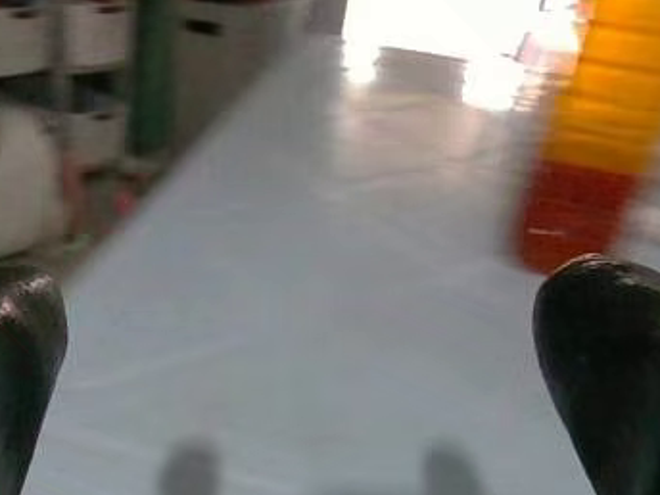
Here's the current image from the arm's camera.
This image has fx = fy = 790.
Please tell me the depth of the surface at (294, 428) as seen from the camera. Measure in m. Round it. 0.27
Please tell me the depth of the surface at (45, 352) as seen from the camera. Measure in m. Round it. 0.09
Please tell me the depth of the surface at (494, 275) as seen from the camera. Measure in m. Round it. 0.40
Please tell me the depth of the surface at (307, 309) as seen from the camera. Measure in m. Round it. 0.35
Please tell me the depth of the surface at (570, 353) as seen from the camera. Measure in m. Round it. 0.09
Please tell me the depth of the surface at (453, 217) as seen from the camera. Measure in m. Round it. 0.47
